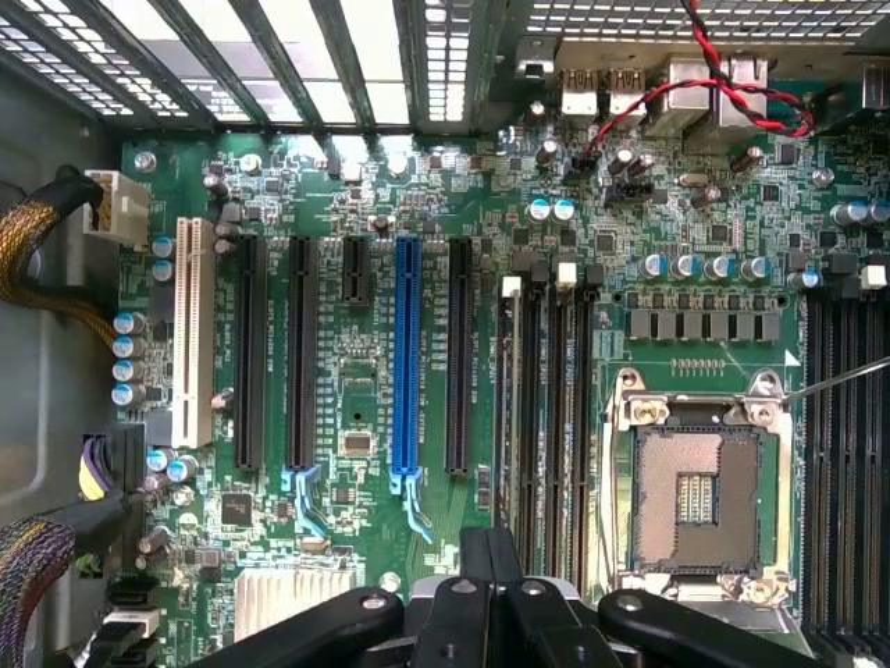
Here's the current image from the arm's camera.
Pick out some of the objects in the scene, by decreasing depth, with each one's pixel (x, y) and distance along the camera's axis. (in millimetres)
green computer motherboard: [668, 273], 220 mm
black RAM slot: [501, 422], 219 mm
black PCIe slot: [818, 533], 218 mm
black PCIe slot: [529, 416], 218 mm
black PCIe slot: [558, 311], 215 mm
black PCIe slot: [460, 304], 214 mm
black PCIe slot: [303, 251], 211 mm
black RAM slot: [356, 249], 210 mm
black PCIe slot: [251, 317], 209 mm
blue PCIe slot: [405, 472], 208 mm
black PCIe slot: [584, 298], 206 mm
white PCI slot: [195, 258], 203 mm
white power connector: [121, 217], 199 mm

